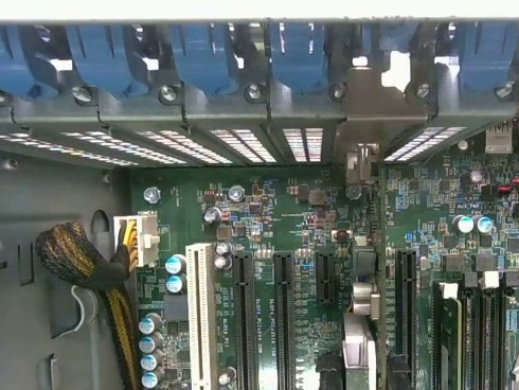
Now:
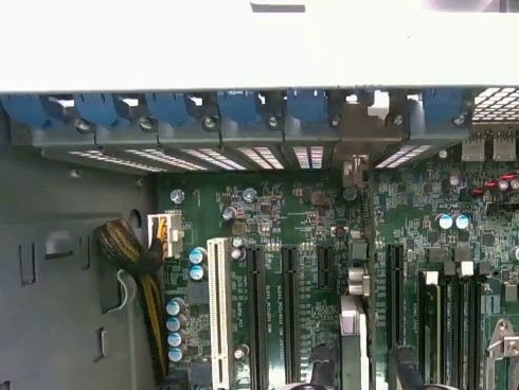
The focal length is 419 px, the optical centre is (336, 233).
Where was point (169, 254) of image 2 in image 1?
[140, 263]
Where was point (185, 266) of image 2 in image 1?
[162, 276]
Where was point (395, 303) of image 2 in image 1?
[406, 319]
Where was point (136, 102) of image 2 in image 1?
[68, 65]
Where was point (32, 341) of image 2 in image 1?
out of view
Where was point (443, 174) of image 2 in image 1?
[462, 169]
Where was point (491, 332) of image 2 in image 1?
[517, 352]
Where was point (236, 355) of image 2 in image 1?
[221, 380]
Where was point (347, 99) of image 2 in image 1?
[355, 62]
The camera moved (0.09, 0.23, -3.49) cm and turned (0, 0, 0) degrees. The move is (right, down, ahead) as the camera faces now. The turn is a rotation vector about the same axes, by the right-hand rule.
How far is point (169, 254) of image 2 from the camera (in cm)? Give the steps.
Match in image 1: (140, 263)
Lens distortion: small
With the camera's turn undone = (140, 263) rotated by (0, 0, 0) degrees = (140, 263)
Shift in x = 140 − 169 = -29 px
Pixels from centre = 140 − 336 = -196 px
Depth = (focal length × move right − pixels from centre × move ahead) / shift = (419 × 0.09 − (-196) × (-3.49)) / (-29) = (37.71 − 684.04) / (-29) = -646.33 / (-29) = 22.3 cm
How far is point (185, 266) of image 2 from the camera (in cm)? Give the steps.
Match in image 1: (162, 276)
Lens distortion: small
With the camera's turn undone = (162, 276) rotated by (0, 0, 0) degrees = (162, 276)
Shift in x = 162 − 185 = -23 px
Pixels from centre = 162 − 336 = -174 px
Depth = (focal length × move right − pixels from centre × move ahead) / shift = (419 × 0.09 − (-174) × (-3.49)) / (-23) = (37.71 − 607.26) / (-23) = -569.55 / (-23) = 24.8 cm
